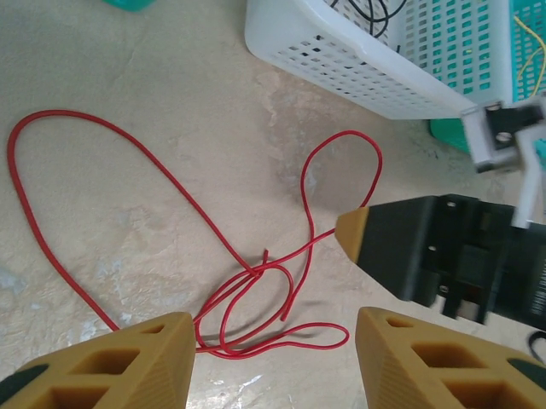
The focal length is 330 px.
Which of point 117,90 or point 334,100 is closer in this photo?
point 117,90

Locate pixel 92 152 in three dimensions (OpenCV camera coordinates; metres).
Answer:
(-0.107, -0.030, 0.199)

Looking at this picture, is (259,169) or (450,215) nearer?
(450,215)

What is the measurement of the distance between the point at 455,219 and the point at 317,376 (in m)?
0.18

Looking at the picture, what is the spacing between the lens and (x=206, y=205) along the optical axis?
0.778 ft

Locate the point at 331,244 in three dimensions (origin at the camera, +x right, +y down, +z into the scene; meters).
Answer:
(0.056, 0.039, 0.301)

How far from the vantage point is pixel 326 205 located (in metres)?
0.30

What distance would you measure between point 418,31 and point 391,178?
16.7 centimetres

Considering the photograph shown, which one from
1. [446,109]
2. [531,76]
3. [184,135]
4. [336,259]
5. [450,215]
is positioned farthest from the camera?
[531,76]

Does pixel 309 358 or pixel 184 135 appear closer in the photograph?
pixel 184 135

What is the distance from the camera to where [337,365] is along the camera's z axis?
0.955 feet

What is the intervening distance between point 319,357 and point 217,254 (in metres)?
0.13

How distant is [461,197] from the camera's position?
0.574 ft

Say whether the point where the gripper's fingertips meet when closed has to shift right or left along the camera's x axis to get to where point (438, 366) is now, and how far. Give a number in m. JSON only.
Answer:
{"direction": "right", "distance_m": 0.037}

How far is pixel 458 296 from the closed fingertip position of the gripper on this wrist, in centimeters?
12.6

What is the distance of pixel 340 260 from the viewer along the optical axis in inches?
12.05

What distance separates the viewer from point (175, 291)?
0.22m

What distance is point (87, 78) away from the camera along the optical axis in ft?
0.66

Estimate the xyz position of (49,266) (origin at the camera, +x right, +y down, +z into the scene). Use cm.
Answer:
(-12.1, 3.5, 18.1)

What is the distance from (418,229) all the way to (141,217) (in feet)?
0.54

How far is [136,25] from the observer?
222 mm

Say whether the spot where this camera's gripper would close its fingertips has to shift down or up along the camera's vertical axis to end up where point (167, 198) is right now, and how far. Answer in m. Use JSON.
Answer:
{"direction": "up", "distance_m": 0.037}

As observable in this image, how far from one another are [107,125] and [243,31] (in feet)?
0.45

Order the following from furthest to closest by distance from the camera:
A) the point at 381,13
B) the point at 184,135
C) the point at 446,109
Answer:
the point at 381,13, the point at 446,109, the point at 184,135

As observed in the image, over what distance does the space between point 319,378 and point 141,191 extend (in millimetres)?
210

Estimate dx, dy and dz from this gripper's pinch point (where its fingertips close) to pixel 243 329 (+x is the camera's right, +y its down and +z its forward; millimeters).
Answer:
(-20, 59, 150)

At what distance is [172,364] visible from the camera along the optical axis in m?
0.08
